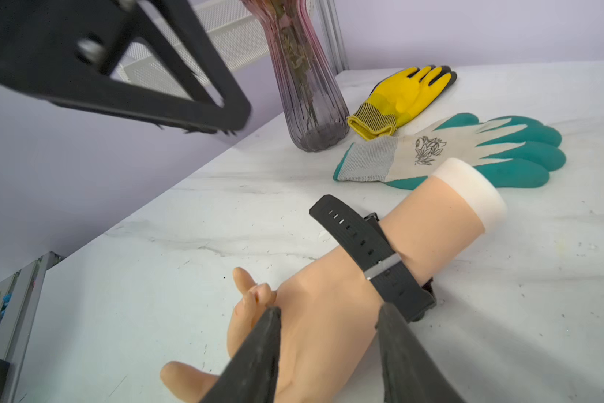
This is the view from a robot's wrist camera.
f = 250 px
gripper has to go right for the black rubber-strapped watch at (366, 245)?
yes
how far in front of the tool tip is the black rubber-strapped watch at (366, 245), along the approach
5.3 cm
